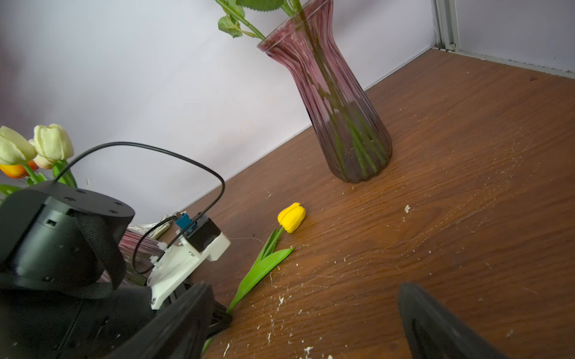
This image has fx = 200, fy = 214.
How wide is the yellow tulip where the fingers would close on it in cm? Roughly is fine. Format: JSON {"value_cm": 4}
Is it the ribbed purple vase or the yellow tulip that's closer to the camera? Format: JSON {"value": "ribbed purple vase"}
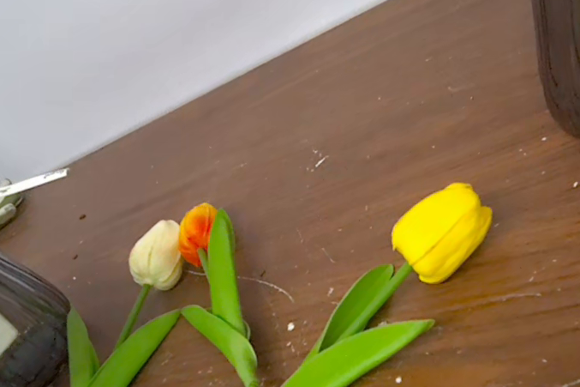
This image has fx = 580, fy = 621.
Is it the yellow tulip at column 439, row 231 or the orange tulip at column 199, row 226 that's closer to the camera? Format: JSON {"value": "yellow tulip"}
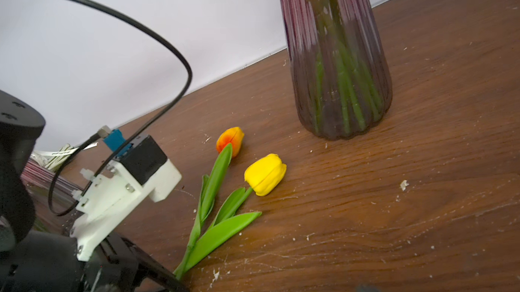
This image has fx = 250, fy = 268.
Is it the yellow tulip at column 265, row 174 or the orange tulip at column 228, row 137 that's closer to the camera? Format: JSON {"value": "yellow tulip"}
